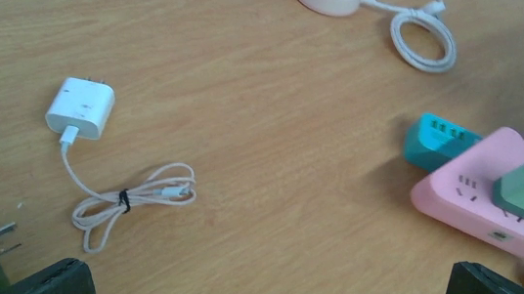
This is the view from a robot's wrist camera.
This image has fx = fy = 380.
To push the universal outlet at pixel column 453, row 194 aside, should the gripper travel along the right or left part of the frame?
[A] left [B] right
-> B
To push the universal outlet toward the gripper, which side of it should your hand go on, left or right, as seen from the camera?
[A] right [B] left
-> A
